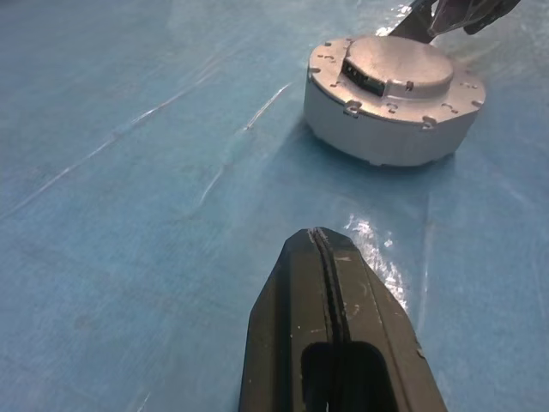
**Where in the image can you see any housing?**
<377, 129>

